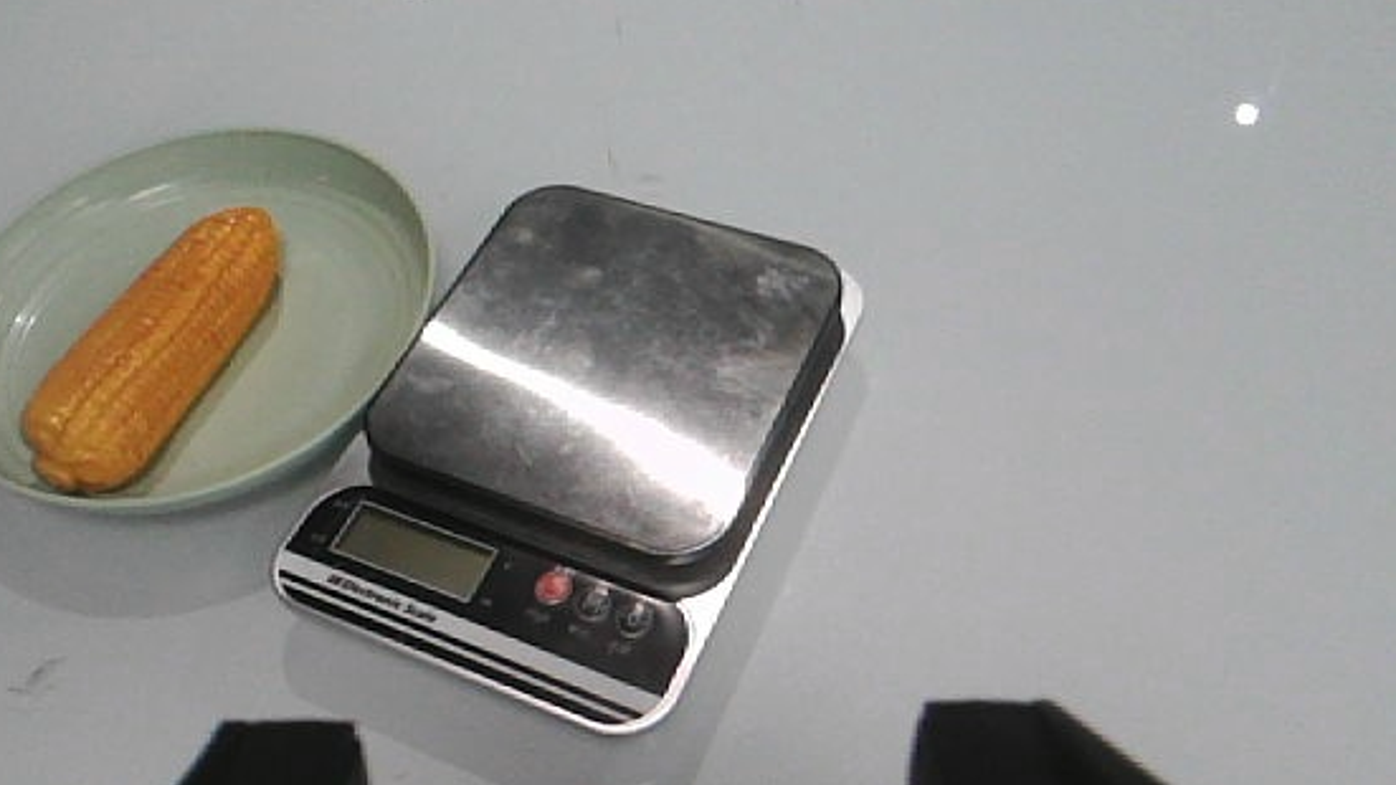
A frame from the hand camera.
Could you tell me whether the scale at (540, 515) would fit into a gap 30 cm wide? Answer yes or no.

Yes

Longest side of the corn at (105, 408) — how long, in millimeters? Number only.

132

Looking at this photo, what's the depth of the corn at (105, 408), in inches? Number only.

17

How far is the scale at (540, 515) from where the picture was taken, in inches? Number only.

16

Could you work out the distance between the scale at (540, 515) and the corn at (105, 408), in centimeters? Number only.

16

